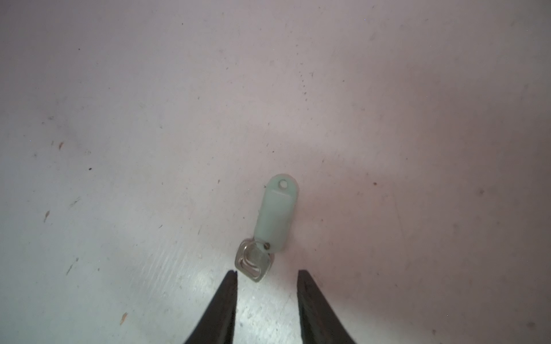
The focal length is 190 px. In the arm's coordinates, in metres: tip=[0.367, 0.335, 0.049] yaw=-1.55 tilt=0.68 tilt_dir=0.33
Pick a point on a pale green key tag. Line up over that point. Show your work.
Pale green key tag: at (257, 248)
Going straight down, the gripper lands at: (275, 261)
Gap right in the picture ≈ -0.013 m
Gap up in the picture ≈ 0.007 m
Picture right, in the arm's axes = (cos(yaw), sin(yaw)) = (cos(-1.55), sin(-1.55)) = (0.021, -1.000)
Picture up, in the arm's axes = (-sin(yaw), cos(yaw)) = (1.000, 0.021)
Move = gap right * picture right + gap up * picture up = -0.013 * (0.021, -1.000) + 0.007 * (1.000, 0.021) = (0.007, 0.013) m
Target = tip + move = (0.367, 0.335) + (0.007, 0.013) = (0.374, 0.348) m
Length of the move = sqrt(0.007^2 + 0.013^2) = 0.015 m
Already lined up (within 0.02 m)? 0.015 < 0.02, so yes
